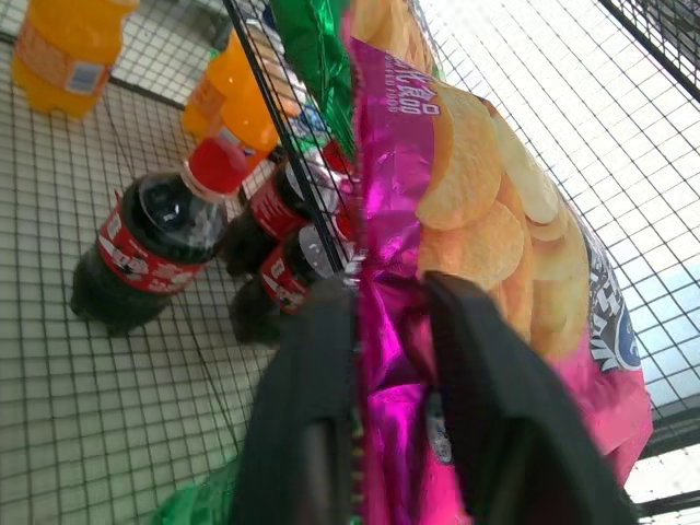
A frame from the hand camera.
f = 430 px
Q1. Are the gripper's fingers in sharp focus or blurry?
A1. The gripper's fingers are blurry.

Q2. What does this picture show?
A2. A dark gripper is at a shiny pink snack bag beside a black wire rack, with bottles of dark and orange drinks standing nearby.

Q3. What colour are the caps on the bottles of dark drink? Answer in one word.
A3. Red

Q4. Which sits further from the lens, point x=28, y=196 or the magenta foil at x=393, y=220? Answer in a sentence.
A4. In terms of distance to the camera, between the magenta foil at x=393, y=220 and point x=28, y=196 the larger belongs to point x=28, y=196.

